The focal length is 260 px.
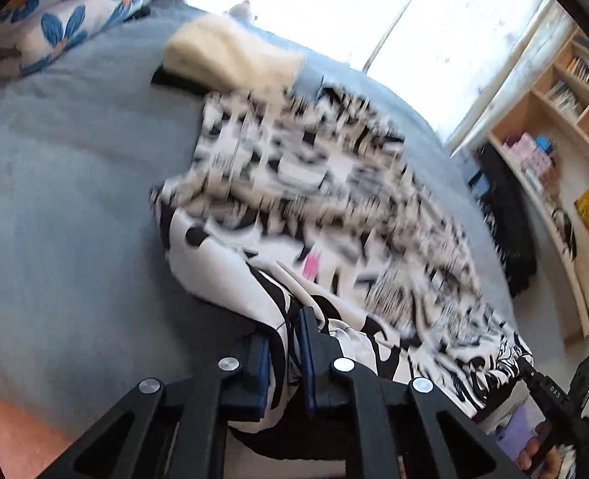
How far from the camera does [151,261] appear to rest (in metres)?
0.208

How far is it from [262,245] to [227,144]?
16.5 centimetres

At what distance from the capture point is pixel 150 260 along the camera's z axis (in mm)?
209

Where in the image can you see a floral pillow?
[69, 21]

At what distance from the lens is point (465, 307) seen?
413 millimetres

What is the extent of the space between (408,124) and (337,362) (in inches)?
43.52

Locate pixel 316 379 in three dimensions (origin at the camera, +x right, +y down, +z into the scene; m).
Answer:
(0.007, 0.042, 0.070)

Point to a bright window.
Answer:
(324, 8)

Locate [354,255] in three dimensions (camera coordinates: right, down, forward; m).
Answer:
(0.077, 0.020, 0.326)

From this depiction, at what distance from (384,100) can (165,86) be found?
0.913 metres

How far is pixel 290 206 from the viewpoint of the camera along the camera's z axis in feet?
1.027

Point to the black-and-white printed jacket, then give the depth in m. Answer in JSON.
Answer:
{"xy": [324, 201], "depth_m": 0.345}

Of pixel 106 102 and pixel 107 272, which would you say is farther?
pixel 106 102

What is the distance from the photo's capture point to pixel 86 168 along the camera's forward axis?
22.0 cm

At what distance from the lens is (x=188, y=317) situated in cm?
19.6

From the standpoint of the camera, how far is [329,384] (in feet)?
0.226

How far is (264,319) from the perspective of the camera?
101 mm

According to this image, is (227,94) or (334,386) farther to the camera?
(227,94)

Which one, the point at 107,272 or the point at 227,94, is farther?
the point at 227,94

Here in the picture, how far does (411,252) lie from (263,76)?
0.424 meters

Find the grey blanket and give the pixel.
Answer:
(52,217)
